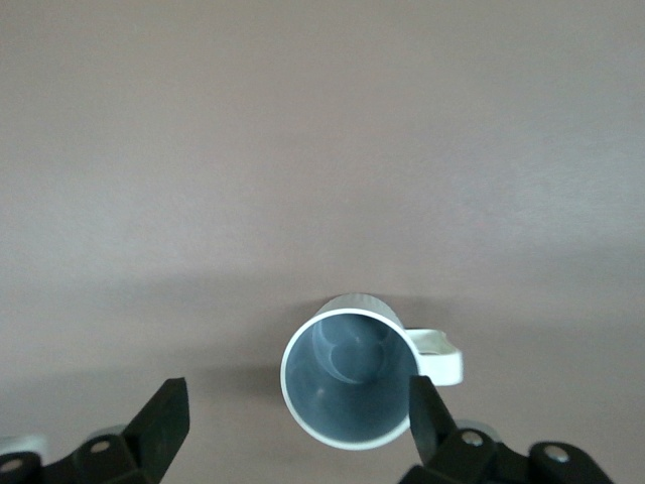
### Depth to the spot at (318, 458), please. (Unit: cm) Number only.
31.4

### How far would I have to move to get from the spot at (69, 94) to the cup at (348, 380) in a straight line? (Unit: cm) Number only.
33.4

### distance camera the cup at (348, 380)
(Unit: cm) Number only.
28.9

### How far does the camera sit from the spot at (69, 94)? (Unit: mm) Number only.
333

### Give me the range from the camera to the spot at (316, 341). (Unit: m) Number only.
0.292

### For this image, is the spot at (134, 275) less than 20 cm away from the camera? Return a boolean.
false

